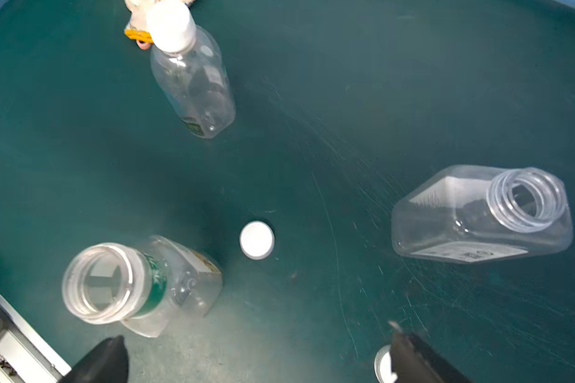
**Question:** If you trim the photo inward from its left edge, which gets cut off first, the small cap at (258, 238) or the white cap at (168, 17)? Format: JSON
**Answer:** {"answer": "the white cap"}

**Question:** Would swinging the camera right bring the white cap at (168, 17) closer to the middle of the image? Format: JSON
**Answer:** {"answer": "no"}

